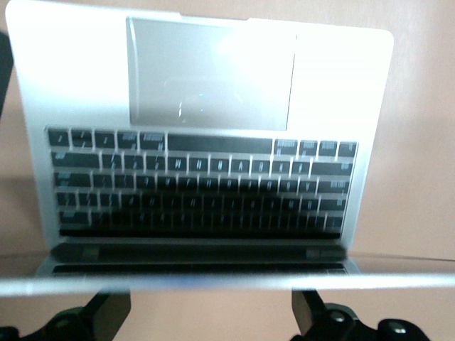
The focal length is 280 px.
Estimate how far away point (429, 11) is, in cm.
23.1
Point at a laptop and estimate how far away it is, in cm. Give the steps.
Location: (214, 78)
Edges: (27, 130), (369, 158)
Apparent span = √((369 - 27)² + (158 - 130)²) = 343 px
True span ≈ 30.3 cm
Distance = focal length · true span / apparent span = 280 · 30.3 / 343 = 24.7 cm
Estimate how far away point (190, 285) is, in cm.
26.9
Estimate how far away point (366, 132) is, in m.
0.252
